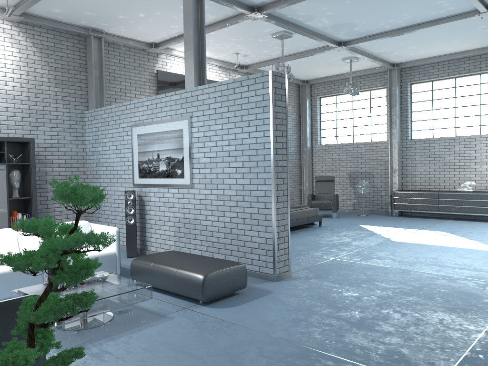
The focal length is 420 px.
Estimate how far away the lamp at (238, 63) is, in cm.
979.7
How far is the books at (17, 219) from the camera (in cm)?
669.3
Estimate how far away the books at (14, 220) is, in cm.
665.3
